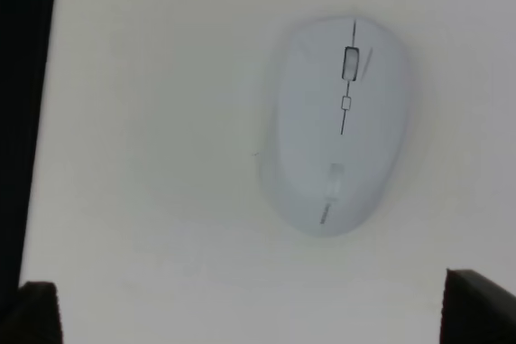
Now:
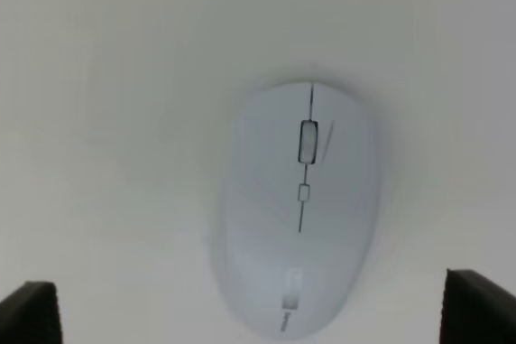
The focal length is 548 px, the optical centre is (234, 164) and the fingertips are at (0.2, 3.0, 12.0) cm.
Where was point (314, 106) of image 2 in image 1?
[356, 37]
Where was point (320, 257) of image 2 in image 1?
[357, 159]
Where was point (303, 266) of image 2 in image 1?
[343, 166]
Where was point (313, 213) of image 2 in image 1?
[353, 121]
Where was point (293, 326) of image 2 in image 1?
[331, 220]
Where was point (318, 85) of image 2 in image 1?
[360, 20]
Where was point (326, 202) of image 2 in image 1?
[362, 117]
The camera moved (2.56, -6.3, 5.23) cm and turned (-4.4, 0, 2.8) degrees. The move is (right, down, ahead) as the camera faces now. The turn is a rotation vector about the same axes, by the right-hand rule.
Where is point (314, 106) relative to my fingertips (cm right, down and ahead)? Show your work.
In image 1: (356, 37)
Lens distortion: small
With the camera's turn undone = (356, 37) rotated by (4.4, 0, -2.8) degrees = (351, -14)
Shift in y = -14 - 106 = -120 px
Pixels from centre = -14 - 164 = -178 px
Depth = (focal length · move down - pixels from centre · move ahead) / shift = (548 · (-6.3) - (-178) · 5.23) / (-120) = (-3452.4 - (-930.94)) / (-120) = -2521.46 / (-120) = 21.0 cm
Right of the camera = (x - centre x) · depth / focal length = (314 - 234) · 21.0 / 548 = 3.1 cm
Down from the camera = (y - centre y) · depth / focal length = (106 - 164) · 21.0 / 548 = -2.2 cm
Offset = (right, down, depth) - fingertips = (3.1, -2.2, 21.0) - (0.2, 3.0, 12.0) = (2.9, -5.2, 9.0) cm
Is that point where the fingertips would close? no
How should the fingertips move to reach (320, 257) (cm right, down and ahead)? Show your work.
In image 1: (357, 159)
Lens distortion: small
With the camera's turn undone = (357, 159) rotated by (4.4, 0, -2.8) degrees = (356, 111)
Shift in y = 111 - 257 = -146 px
Pixels from centre = 111 - 164 = -53 px
Depth = (focal length · move down - pixels from centre · move ahead) / shift = (548 · (-6.3) - (-53) · 5.23) / (-146) = (-3452.4 - (-277.19)) / (-146) = -3175.21 / (-146) = 21.7 cm
Right of the camera = (x - centre x) · depth / focal length = (320 - 234) · 21.7 / 548 = 3.4 cm
Down from the camera = (y - centre y) · depth / focal length = (257 - 164) · 21.7 / 548 = 3.7 cm
Offset = (right, down, depth) - fingertips = (3.4, 3.7, 21.7) - (0.2, 3.0, 12.0) = (3.2, 0.7, 9.7) cm
Is that point where the fingertips would close? no
